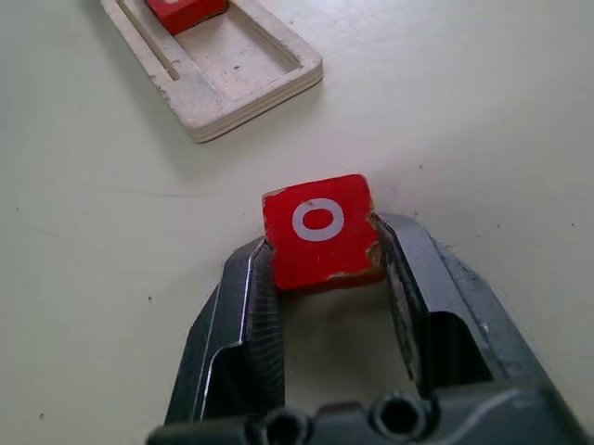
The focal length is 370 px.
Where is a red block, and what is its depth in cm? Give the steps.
Location: (320, 222)
Edges: (313, 182), (330, 288)
Size in the image = √((330 - 313)² + (288 - 182)²) = 107 px
Physical size ≈ 3.2 cm
Depth = focal length × physical size / size in the image = 370 × 3.2 / 107 = 11.1 cm
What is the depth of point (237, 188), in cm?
12.9
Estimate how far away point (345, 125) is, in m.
0.14
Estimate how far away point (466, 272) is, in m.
0.07
